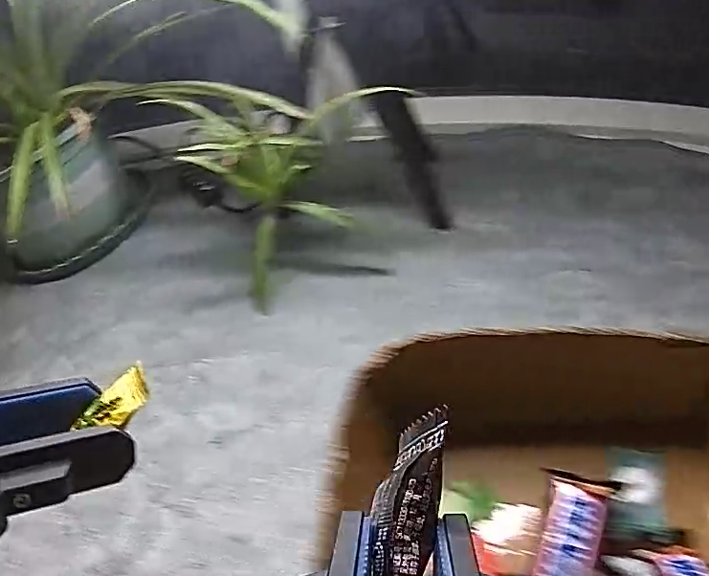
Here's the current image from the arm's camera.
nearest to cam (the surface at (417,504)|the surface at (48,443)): surface at (417,504)
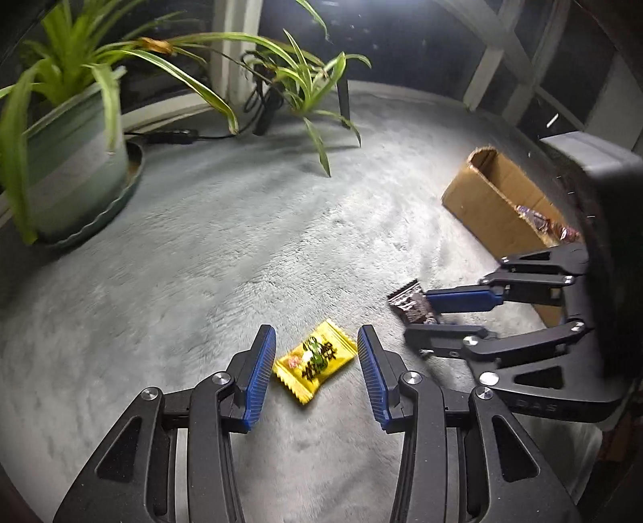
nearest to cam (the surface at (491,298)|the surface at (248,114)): surface at (491,298)
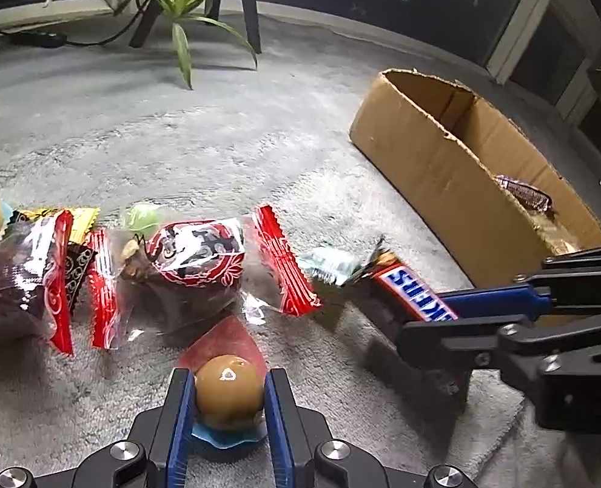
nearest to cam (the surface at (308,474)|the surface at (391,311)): surface at (308,474)
